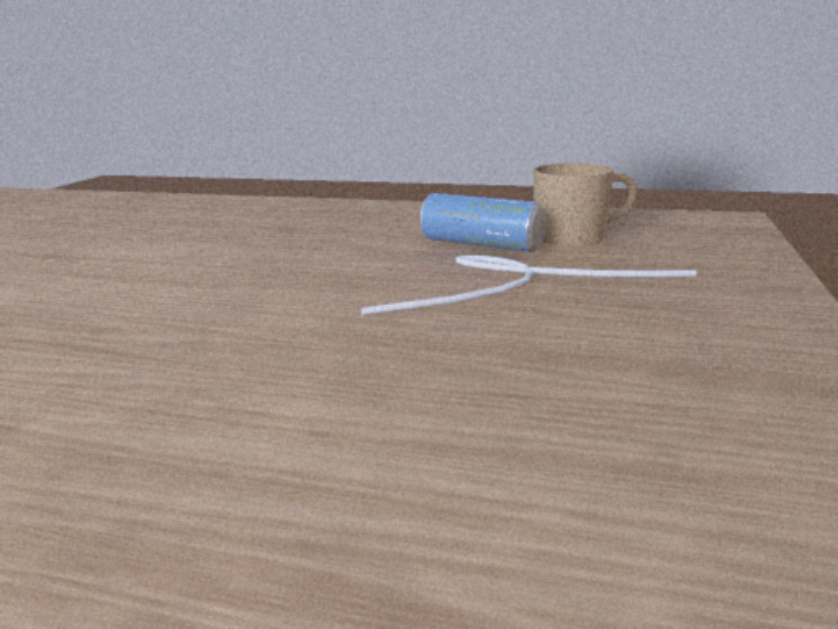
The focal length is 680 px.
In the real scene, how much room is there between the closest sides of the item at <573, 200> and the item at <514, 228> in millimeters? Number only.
7
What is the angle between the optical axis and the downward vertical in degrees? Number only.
69
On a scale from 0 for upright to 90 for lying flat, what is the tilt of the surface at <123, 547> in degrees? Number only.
90
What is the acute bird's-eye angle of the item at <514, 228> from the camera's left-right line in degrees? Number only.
29
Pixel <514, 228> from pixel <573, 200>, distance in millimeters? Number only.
76
